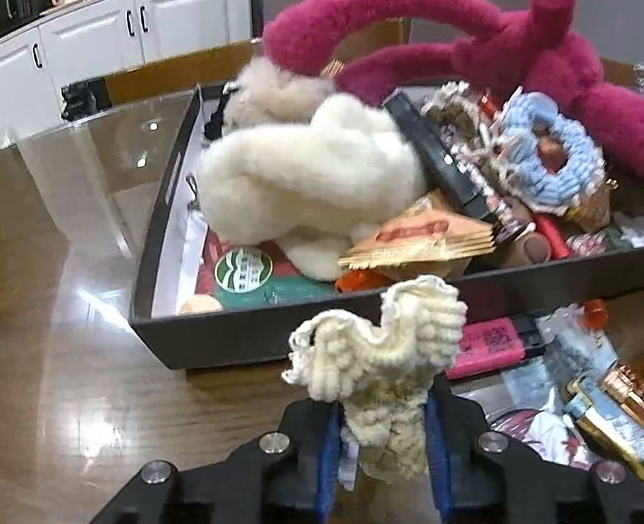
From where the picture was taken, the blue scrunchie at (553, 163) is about 176 millimetres away.
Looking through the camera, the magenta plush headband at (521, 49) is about 183 millimetres away.
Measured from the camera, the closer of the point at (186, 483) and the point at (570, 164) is the point at (186, 483).
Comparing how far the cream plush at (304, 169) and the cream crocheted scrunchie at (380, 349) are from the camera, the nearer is the cream crocheted scrunchie.
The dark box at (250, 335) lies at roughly 147 millimetres from the camera.
